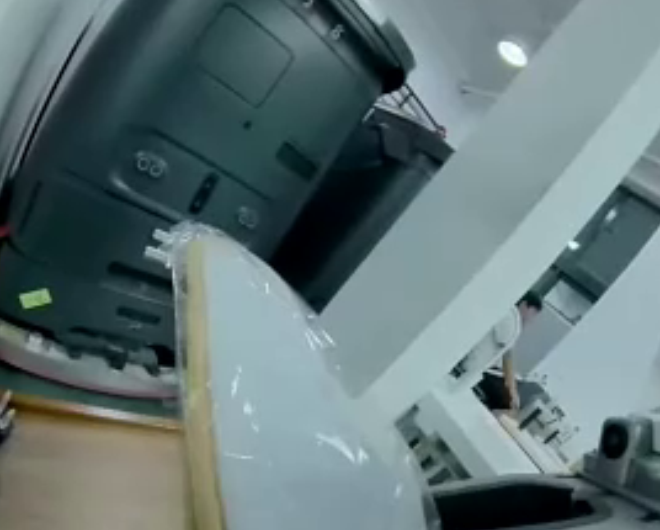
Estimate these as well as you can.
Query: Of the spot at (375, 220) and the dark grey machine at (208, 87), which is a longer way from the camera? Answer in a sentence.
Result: When the spot at (375, 220) and the dark grey machine at (208, 87) are compared by camera distance, the farther is the spot at (375, 220).
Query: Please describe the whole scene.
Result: The view is tilted, showing an indoor room with white walls or pillars and a large dark grey machine or casing on the left. In front of it is a pale object wrapped in clear plastic, beside a wooden-looking surface. A person with dark hair is in the background on the right, near some equipment.
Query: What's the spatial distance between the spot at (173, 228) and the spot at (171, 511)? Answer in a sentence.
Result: A string stretched from the spot at (173, 228) to the spot at (171, 511) would measure 0.548 meters.
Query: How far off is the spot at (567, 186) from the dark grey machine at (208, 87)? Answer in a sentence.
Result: Taking depth into account, the dark grey machine at (208, 87) and the spot at (567, 186) are 0.636 meters apart.
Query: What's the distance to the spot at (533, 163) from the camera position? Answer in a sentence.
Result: From the viewpoint of this photo, the spot at (533, 163) is 0.679 meters away.
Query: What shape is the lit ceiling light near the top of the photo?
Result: Round, looking like an oval
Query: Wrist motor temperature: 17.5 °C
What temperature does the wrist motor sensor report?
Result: 17.5 °C
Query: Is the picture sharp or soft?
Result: It is rather soft and blurry, with little fine detail.
